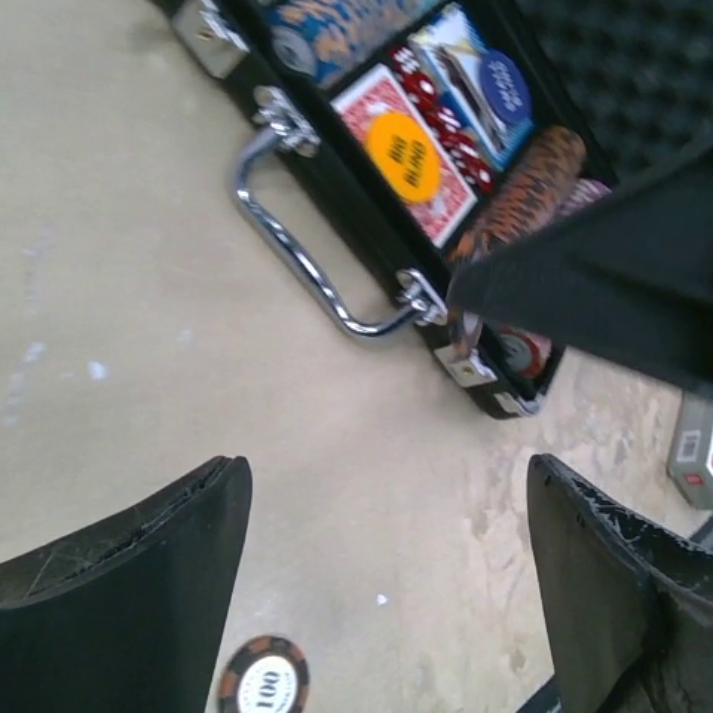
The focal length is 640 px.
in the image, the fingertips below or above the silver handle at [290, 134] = below
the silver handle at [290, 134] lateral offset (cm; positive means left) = 4.9
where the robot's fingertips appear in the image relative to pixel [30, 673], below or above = above
